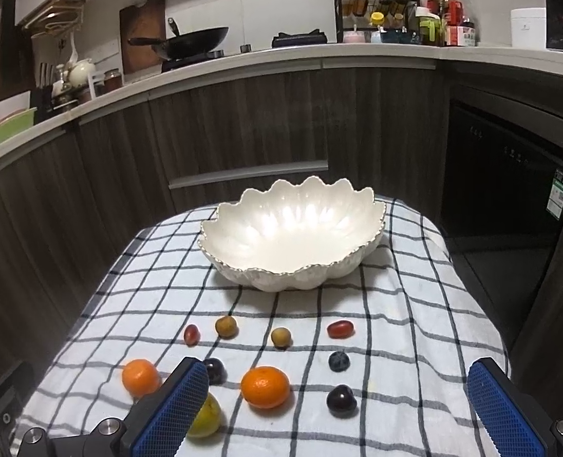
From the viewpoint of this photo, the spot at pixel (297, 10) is 124.2 centimeters away.
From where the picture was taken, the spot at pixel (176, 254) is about 55.7 centimeters away.
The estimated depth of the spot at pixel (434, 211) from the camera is 108.5 centimeters.
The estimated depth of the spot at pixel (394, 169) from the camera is 102.9 centimeters.
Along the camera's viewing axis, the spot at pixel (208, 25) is 130.4 centimeters out.
